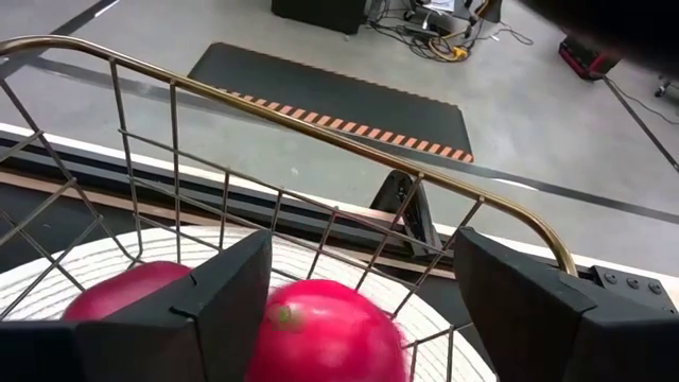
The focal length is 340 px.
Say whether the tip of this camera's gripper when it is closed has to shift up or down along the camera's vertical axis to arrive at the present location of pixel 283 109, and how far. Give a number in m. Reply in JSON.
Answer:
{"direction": "up", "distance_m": 0.400}

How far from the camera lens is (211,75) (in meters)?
1.723

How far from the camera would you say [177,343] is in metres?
0.054

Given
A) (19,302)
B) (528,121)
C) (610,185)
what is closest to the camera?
(19,302)

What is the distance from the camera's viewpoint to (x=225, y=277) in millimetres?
73

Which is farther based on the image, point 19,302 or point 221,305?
point 19,302

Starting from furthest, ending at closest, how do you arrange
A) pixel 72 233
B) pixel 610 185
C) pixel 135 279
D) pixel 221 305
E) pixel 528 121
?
1. pixel 528 121
2. pixel 610 185
3. pixel 72 233
4. pixel 135 279
5. pixel 221 305

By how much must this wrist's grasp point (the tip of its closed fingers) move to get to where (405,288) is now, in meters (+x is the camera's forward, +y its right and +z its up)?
(0.136, 0.038, -0.052)

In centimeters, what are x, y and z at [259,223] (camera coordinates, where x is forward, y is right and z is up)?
(25.9, -5.8, -2.6)

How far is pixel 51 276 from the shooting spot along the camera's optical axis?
196mm

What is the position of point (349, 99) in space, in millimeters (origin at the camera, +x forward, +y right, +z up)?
(1884, 67, 485)

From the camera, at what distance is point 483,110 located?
219.1 cm

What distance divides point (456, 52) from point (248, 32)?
154.8cm

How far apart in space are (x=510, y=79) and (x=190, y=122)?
2272mm

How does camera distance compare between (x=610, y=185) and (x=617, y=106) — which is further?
(x=617, y=106)

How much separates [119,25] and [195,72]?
1.810ft

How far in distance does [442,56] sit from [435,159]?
1194 millimetres

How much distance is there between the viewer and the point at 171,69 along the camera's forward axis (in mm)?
1687

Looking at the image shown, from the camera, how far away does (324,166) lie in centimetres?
152.8

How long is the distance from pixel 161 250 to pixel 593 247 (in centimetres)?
192.5

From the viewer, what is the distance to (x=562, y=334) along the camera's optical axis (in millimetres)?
62

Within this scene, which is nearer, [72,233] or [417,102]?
[72,233]

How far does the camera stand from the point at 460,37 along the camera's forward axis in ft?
9.265

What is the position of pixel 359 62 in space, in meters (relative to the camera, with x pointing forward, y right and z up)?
(2.180, 0.138, 0.797)

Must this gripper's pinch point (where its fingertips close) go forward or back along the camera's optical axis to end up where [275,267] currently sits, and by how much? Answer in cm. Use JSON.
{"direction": "forward", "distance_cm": 12.5}

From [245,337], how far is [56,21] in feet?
7.636

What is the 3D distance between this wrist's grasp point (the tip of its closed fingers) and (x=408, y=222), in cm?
15.7
